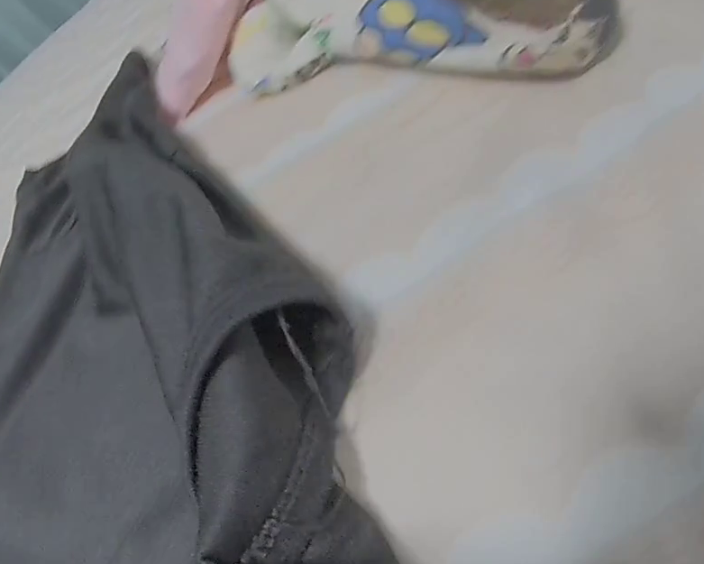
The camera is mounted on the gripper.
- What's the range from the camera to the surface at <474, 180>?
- 5.6 inches
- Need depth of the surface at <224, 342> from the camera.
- 4.1 inches
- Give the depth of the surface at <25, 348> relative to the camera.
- 6.4 inches
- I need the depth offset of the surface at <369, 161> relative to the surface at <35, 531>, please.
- 2.1 inches
